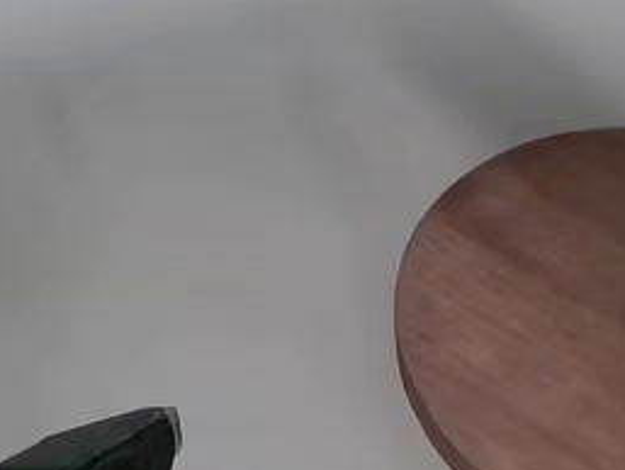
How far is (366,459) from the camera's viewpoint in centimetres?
22.3

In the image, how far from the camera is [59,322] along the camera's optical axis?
259 millimetres

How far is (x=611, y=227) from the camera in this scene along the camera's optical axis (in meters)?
0.26

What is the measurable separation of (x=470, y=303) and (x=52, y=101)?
161mm

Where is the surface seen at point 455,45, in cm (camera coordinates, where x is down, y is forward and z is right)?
(-6.5, 33.7, 5.0)

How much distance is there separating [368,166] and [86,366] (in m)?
0.10

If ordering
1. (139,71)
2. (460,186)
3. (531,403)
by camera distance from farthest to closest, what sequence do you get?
(139,71) > (460,186) > (531,403)

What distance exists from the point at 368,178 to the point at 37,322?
103mm

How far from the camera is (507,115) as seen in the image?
1.014ft

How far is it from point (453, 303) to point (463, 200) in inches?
1.48

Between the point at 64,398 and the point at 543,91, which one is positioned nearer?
the point at 64,398

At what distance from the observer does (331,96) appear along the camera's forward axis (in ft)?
1.05

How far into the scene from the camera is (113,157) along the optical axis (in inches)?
11.97

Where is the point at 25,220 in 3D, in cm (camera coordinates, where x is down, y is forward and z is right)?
(-0.3, 28.7, -8.2)

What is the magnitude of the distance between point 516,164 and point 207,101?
104mm

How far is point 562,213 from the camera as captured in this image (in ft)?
0.86

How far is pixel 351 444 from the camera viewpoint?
22.6 cm

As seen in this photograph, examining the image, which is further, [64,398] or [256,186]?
[256,186]

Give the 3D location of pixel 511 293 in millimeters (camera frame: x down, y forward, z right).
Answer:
(15, 243, 51)

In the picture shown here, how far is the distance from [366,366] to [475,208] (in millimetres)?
56

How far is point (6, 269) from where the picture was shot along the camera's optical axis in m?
0.27

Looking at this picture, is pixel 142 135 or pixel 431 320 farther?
pixel 142 135

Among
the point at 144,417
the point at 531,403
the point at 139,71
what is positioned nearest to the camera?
the point at 144,417
